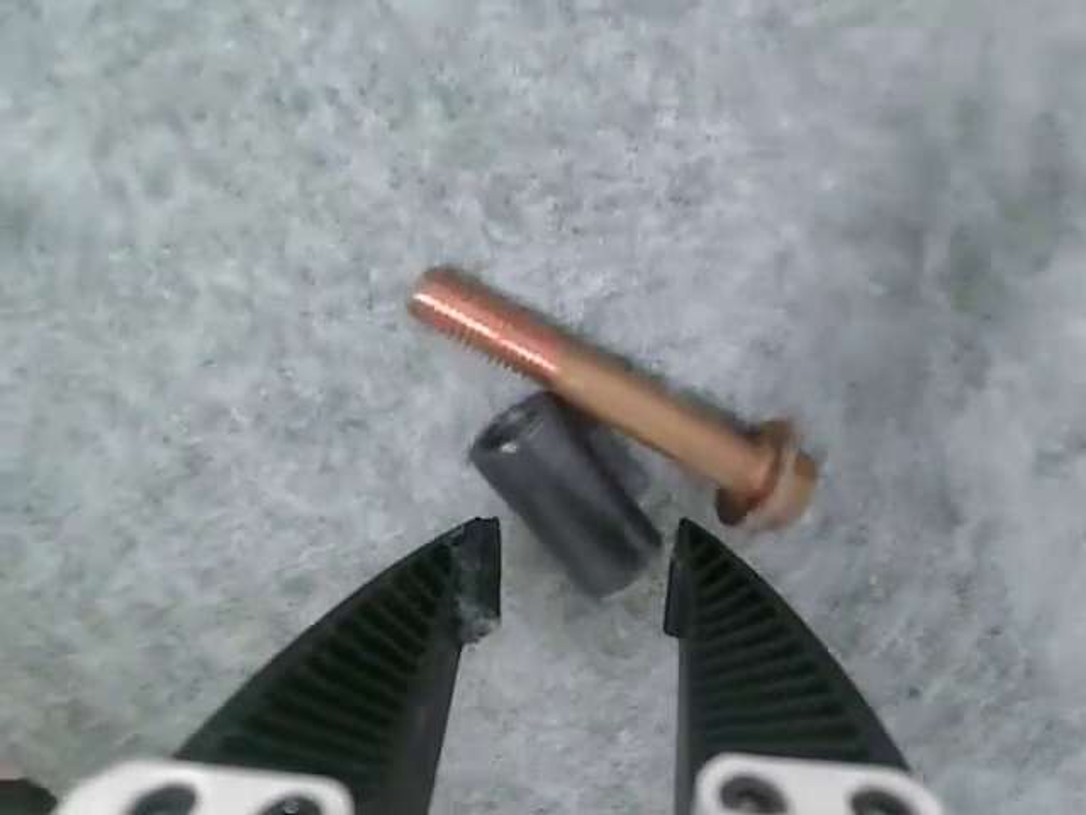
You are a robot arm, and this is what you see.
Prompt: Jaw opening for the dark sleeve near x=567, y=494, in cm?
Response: 1.8 centimetres

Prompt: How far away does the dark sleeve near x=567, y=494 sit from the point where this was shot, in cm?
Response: 12.9 centimetres

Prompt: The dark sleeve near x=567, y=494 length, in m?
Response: 0.037 metres

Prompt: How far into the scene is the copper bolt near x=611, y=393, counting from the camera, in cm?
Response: 13.2 centimetres

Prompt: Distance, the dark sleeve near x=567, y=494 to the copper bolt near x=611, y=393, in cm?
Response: 1.9 centimetres

